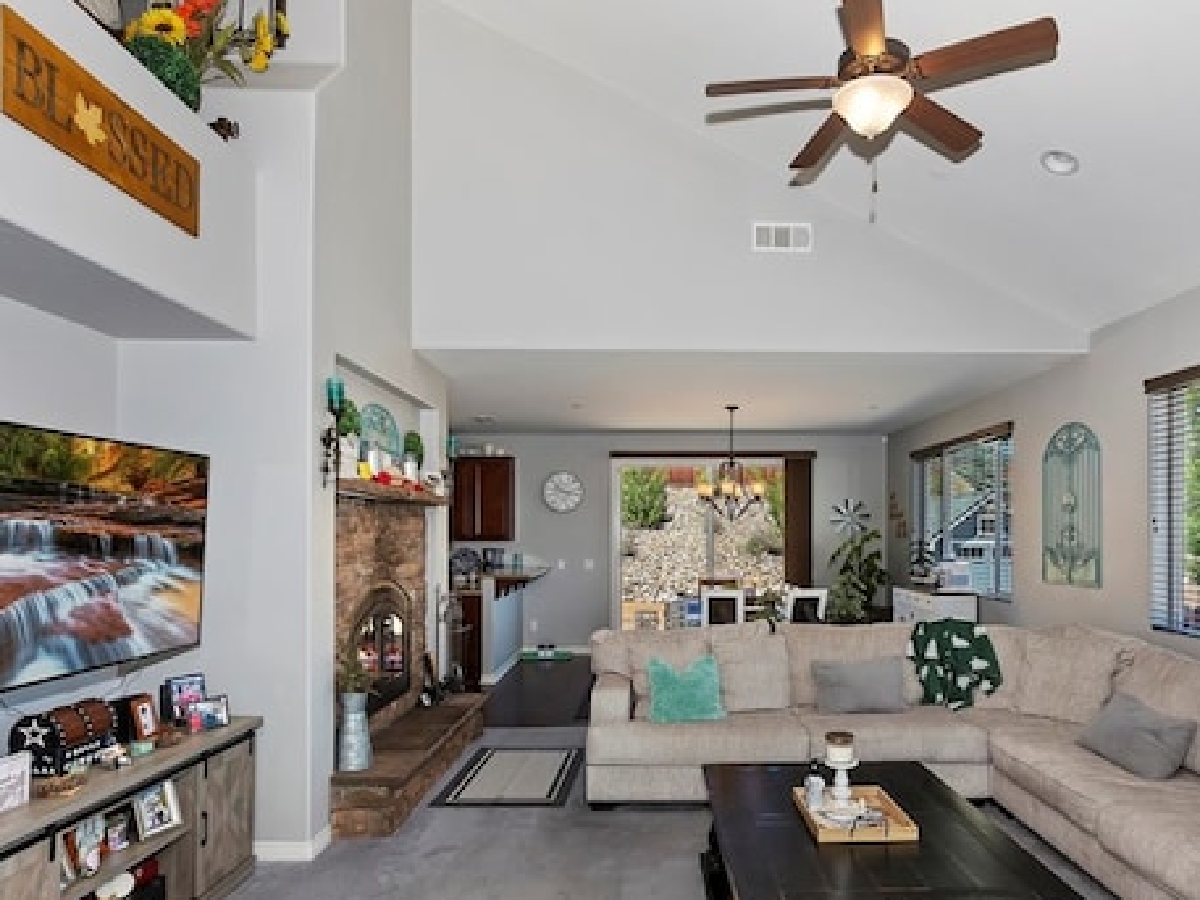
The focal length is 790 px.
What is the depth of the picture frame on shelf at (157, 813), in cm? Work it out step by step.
Edge pixels: (133, 817), (178, 799)
Real span ≈ 17.7 cm
Span in the image = √((178 - 133)² + (817 - 799)²) = 48 px
Distance = focal length × real span / span in the image = 790 × 17.7 / 48 = 291.3 cm
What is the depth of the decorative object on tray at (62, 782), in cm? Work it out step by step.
Edge pixels: (31, 789), (86, 781)
Real span ≈ 17.6 cm
Span in the image = √((86 - 31)² + (789 - 781)²) = 56 px
Distance = focal length × real span / span in the image = 790 × 17.6 / 56 = 248.3 cm
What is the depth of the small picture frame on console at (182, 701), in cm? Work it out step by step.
Edge pixels: (182, 674), (182, 726)
Real span ≈ 21.7 cm
Span in the image = 726 - 674 = 52 px
Distance = focal length × real span / span in the image = 790 × 21.7 / 52 = 329.7 cm
